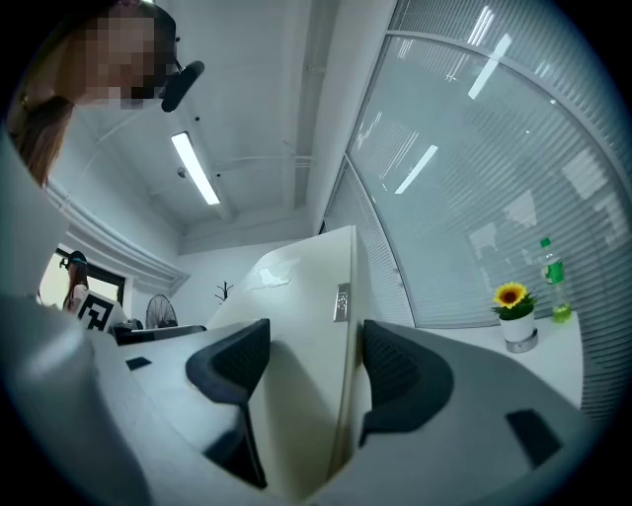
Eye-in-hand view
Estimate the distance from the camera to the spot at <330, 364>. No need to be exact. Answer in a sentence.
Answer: The estimated depth of the spot at <330, 364> from the camera is 73 millimetres.
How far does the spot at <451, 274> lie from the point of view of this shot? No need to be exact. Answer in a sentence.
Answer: Relative to the camera, the spot at <451, 274> sits at a depth of 528 millimetres.
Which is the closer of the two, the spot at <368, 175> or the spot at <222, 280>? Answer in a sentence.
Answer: Of the spot at <222, 280> and the spot at <368, 175>, the one nearer the lens is the spot at <368, 175>.
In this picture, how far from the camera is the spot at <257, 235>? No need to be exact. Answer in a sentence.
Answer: The estimated depth of the spot at <257, 235> from the camera is 2967 millimetres.
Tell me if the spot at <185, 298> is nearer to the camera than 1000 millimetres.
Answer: no
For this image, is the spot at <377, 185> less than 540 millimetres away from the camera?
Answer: no
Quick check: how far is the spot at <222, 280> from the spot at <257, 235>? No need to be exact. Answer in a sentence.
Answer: From the spot at <222, 280> to the spot at <257, 235> it is 1111 millimetres.
